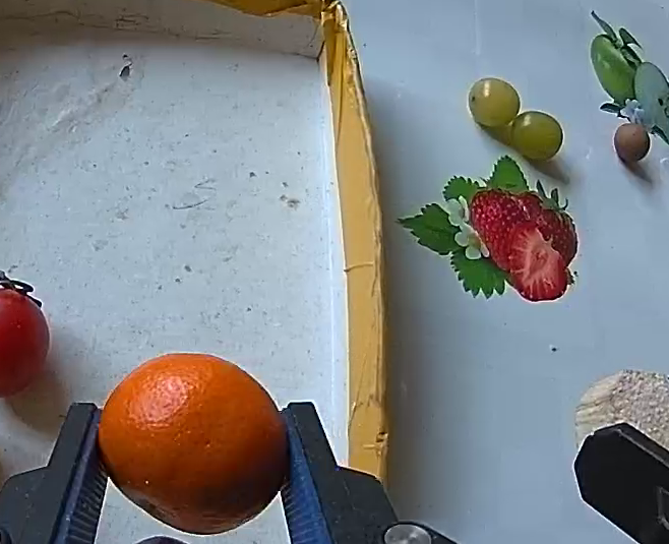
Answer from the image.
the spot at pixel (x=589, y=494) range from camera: 5 inches
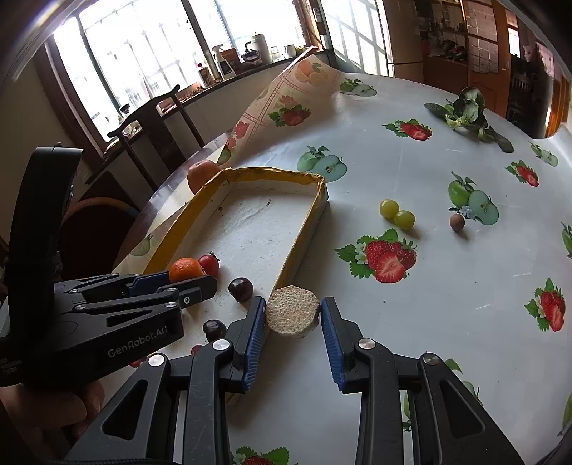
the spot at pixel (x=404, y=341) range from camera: 7 inches
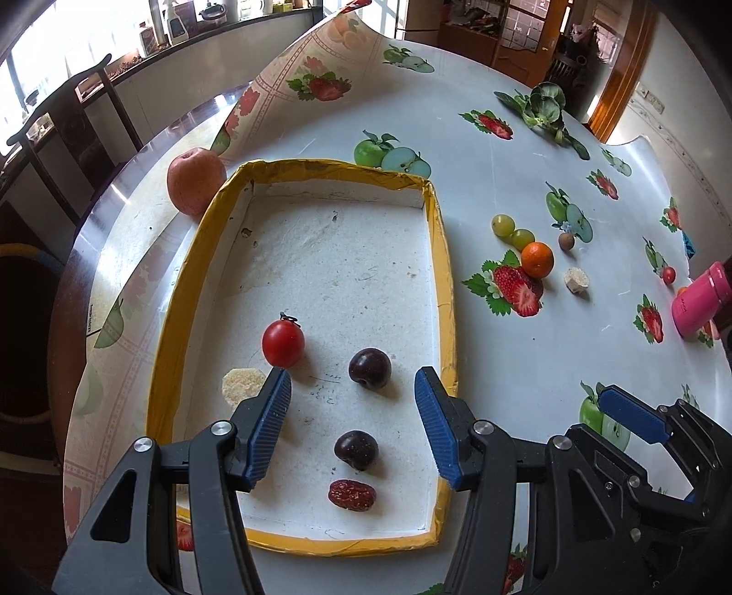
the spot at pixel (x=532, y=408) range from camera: 7 inches
